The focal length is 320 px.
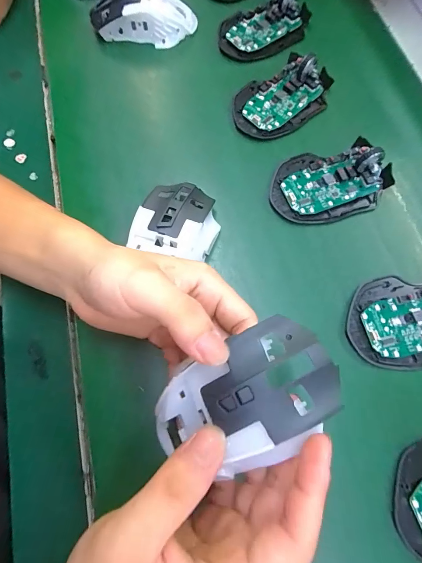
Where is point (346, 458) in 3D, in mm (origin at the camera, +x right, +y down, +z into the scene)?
(99, 128, 234)

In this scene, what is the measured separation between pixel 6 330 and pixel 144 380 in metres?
0.116

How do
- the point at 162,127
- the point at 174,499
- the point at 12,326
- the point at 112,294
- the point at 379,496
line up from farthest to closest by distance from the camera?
the point at 162,127 → the point at 12,326 → the point at 379,496 → the point at 112,294 → the point at 174,499

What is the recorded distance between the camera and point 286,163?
0.299 meters

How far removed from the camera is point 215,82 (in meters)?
0.337

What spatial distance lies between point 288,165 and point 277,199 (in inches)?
1.64

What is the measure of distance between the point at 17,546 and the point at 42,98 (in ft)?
1.291

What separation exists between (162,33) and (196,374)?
372 mm

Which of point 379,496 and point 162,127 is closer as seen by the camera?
point 379,496

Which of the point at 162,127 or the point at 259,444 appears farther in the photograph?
the point at 162,127

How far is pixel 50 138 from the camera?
31.8cm

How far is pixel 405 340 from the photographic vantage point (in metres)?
0.244

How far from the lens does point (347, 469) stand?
0.231 m

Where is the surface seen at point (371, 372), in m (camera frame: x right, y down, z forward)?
(0.125, 0.070, 0.245)

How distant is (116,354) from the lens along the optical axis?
10.74 inches

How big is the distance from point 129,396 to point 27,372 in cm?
7.9

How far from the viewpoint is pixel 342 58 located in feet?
1.053

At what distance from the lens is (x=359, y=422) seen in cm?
23.9

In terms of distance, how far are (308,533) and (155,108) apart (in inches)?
15.39

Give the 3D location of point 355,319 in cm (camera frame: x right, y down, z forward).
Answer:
(11.7, 3.1, 25.3)

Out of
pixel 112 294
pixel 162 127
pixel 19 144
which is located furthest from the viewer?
pixel 162 127

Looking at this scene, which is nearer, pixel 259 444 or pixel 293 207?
pixel 259 444

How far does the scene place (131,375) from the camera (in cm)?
27.4
